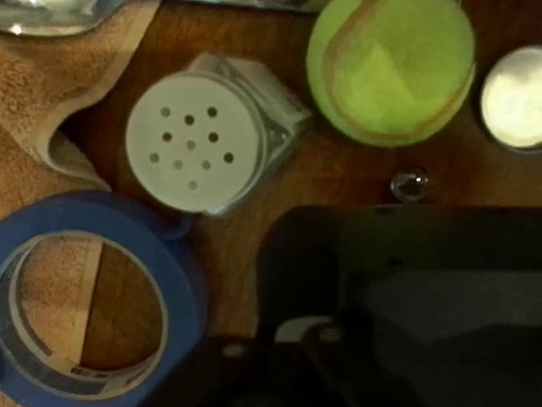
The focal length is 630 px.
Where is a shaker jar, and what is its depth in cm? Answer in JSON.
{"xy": [194, 145], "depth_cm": 18.5}
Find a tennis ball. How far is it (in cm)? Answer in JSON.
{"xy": [391, 59], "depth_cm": 20.8}
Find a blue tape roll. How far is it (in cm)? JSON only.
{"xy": [180, 291], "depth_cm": 28.1}
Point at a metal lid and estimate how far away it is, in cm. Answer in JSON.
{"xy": [529, 101], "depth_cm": 27.2}
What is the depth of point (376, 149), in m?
0.290
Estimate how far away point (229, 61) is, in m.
0.226
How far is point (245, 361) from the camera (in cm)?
11.4
